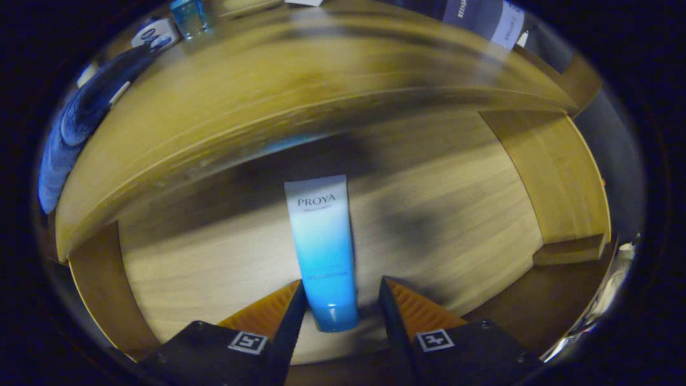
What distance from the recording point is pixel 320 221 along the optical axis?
0.474 feet

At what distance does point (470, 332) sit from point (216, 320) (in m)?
0.20

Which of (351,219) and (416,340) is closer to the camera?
(416,340)

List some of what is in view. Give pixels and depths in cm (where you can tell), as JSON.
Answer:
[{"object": "white-to-blue tube", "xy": [323, 250], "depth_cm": 13.8}, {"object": "white box", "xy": [153, 34]}, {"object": "countertop", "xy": [290, 80]}, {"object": "small blue glass", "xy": [190, 14]}, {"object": "dark blue bottle", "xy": [93, 101]}, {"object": "wooden drawer", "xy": [555, 174]}]

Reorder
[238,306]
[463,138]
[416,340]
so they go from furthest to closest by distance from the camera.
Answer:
[463,138], [238,306], [416,340]

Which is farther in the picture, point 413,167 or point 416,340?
point 413,167

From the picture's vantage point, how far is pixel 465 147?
183 mm

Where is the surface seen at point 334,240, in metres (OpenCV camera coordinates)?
(-0.006, 0.037, 0.141)

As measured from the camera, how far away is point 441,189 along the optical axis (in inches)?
6.65

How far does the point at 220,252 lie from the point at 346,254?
108 mm

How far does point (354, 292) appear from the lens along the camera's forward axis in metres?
0.13

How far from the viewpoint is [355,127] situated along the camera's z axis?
0.601 ft

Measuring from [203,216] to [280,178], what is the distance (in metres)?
0.08

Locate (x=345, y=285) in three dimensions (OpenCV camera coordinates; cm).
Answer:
(0.2, 7.3, 13.1)

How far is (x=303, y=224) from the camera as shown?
5.65 inches

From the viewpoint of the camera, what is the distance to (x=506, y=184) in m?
0.17

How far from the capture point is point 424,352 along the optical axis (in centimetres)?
5.0

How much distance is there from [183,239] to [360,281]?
0.557ft
